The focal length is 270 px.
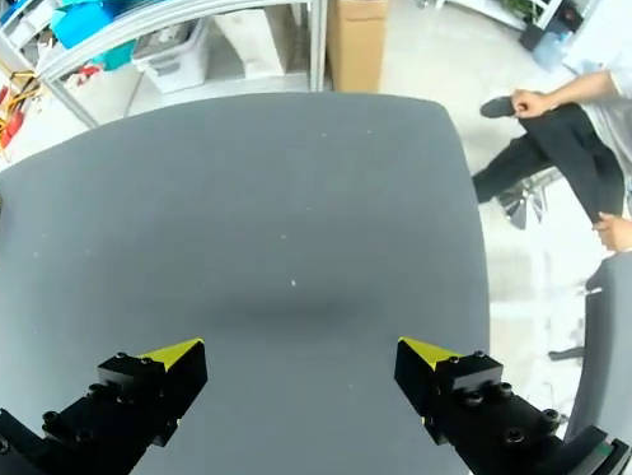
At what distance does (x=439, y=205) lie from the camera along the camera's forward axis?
270mm

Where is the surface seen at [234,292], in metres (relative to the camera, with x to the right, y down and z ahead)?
(-0.077, 0.052, 0.245)

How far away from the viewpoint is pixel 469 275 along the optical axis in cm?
25.2

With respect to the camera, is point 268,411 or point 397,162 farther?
point 397,162

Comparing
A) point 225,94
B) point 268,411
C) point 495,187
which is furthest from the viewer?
point 225,94

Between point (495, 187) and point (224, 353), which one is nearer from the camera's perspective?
point (224, 353)

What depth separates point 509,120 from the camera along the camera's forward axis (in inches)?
46.76

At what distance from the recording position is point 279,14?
0.832 meters

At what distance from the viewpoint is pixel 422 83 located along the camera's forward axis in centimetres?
120.6

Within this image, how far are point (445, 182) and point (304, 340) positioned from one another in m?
0.226

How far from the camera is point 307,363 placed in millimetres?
230

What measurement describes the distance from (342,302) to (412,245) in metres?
0.091

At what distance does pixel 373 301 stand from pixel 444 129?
0.232 meters

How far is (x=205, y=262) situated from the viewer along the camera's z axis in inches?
9.86

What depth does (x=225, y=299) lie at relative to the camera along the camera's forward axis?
243mm

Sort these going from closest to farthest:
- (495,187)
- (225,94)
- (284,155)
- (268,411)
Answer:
(268,411), (284,155), (495,187), (225,94)

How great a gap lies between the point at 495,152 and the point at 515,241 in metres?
0.462

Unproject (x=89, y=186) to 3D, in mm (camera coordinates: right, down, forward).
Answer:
(-311, -73, 270)

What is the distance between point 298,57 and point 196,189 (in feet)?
3.795

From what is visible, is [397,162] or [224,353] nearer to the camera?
[224,353]

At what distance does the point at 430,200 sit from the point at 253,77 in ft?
3.743

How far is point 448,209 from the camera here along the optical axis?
10.58 inches

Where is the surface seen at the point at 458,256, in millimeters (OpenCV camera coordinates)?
(151, 20, 257)
